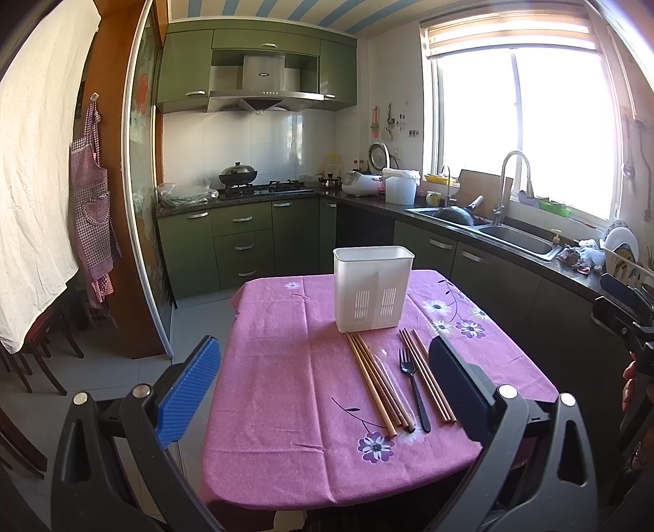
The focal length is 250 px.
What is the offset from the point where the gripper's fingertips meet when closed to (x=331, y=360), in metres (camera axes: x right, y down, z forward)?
(0.013, 0.125, 0.288)

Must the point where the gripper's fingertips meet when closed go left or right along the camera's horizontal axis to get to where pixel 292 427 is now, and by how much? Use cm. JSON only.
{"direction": "left", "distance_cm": 4.2}

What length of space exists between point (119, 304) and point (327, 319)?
4.164 ft

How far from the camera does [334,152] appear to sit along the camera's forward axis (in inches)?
95.39

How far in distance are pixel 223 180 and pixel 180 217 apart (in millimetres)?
480

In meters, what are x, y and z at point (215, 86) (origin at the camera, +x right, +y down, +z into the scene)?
(-0.981, -1.642, 1.668)

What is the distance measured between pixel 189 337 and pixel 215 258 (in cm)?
63.0

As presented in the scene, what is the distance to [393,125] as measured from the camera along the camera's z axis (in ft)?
5.835

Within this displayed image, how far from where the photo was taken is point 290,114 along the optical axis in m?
2.120

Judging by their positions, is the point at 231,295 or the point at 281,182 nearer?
the point at 231,295

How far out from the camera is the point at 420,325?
0.507 metres

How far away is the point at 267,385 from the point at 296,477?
0.540 feet

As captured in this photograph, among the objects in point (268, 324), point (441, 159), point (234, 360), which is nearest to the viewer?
point (234, 360)

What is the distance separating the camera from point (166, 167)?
5.777ft

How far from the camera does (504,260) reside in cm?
75.2

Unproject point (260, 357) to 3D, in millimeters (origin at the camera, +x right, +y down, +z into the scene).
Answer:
(-114, 158, 420)

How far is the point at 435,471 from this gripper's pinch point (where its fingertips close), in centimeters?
27.1

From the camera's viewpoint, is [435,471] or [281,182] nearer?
[435,471]

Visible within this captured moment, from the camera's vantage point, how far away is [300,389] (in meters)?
0.357

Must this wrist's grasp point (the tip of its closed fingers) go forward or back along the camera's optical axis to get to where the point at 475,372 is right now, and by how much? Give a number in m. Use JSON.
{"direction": "back", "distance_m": 0.054}

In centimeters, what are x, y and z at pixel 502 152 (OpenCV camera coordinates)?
(112.6, -73.0, 116.1)

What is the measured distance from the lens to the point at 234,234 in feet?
5.881

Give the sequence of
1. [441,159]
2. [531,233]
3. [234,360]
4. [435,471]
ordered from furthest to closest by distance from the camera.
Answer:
[441,159]
[531,233]
[234,360]
[435,471]

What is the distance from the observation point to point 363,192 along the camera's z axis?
170.1 cm

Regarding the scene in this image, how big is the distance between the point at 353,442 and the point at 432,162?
1.904 meters

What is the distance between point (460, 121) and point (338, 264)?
1694 millimetres
